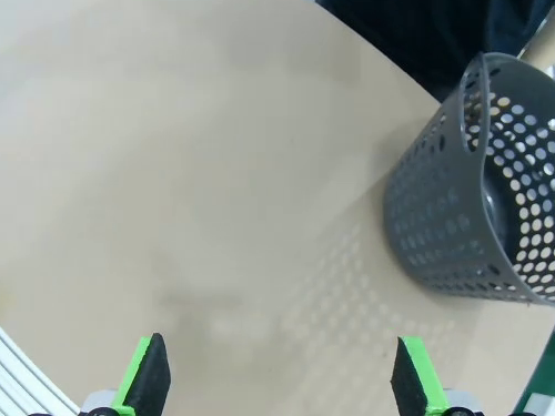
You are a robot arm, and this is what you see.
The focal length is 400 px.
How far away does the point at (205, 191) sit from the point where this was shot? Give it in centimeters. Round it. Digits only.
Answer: 43
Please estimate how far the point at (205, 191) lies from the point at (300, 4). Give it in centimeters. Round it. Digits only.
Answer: 31
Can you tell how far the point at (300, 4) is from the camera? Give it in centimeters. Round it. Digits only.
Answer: 53
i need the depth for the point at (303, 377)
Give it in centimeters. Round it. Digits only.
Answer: 40
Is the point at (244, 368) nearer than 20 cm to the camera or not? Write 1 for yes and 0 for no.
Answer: 0
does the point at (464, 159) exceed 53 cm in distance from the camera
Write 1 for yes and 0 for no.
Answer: 0
